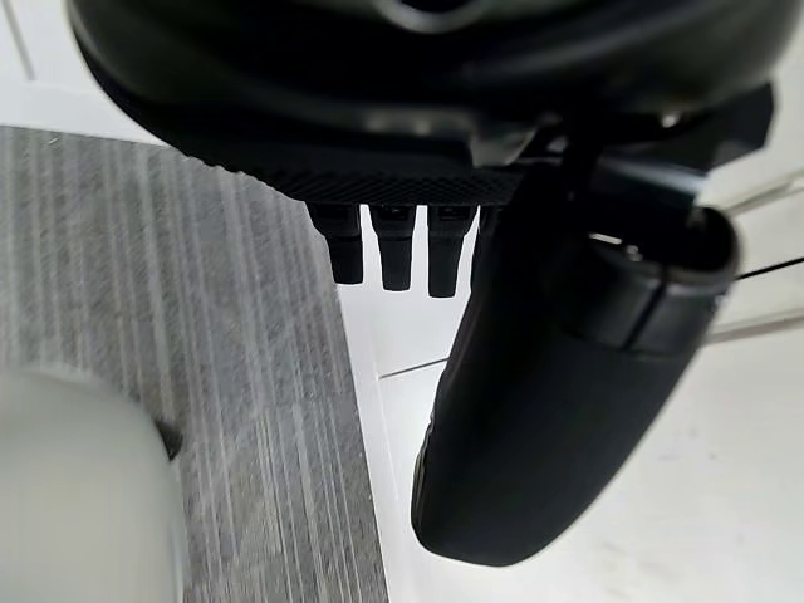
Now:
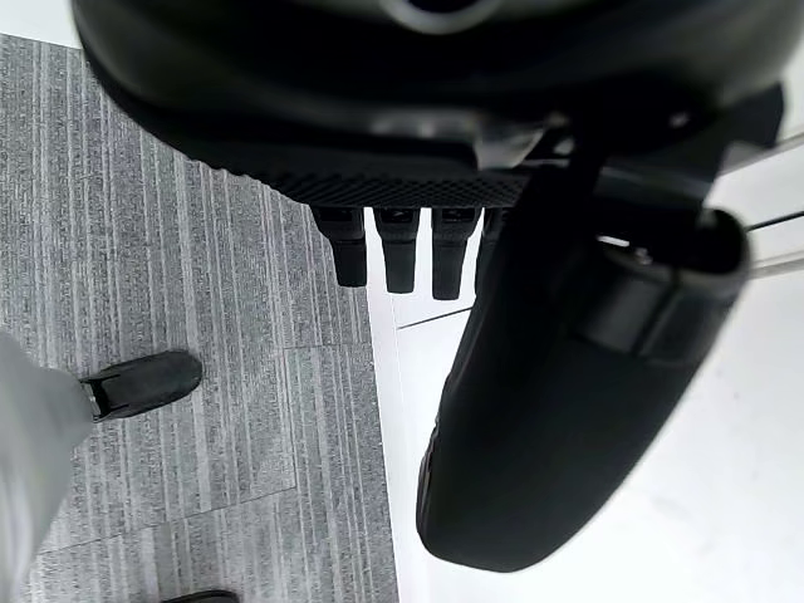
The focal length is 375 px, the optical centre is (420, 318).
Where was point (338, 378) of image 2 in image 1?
[322, 432]
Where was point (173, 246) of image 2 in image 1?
[146, 314]
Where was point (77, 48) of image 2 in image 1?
[41, 126]
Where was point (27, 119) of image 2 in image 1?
out of view
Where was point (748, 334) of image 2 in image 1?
[708, 395]
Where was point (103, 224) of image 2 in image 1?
[72, 298]
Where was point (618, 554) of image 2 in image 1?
out of view
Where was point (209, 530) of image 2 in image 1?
out of view
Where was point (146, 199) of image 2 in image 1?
[116, 269]
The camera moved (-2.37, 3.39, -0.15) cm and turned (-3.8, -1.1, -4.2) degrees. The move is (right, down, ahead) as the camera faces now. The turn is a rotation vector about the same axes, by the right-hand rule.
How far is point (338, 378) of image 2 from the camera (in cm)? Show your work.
In image 1: (322, 432)
Lens distortion: small
Without the rotation = (322, 432) rotated by (3.8, 1.1, 4.2) degrees = (324, 398)
Disparity in y = 398 − 378 = 20 px
Pixels from centre = 398 − 318 = 80 px
Depth = (focal length × move down − pixels from centre × move ahead) / disparity = (375 × 3.39 − 80 × (-0.15)) / 20 = (1271.25 − (-12)) / 20 = 1283.25 / 20 = 64.2 cm
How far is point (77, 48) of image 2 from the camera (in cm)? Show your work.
In image 1: (41, 126)
Lens distortion: too large to triangulate
Depth ≈ 50.7 cm
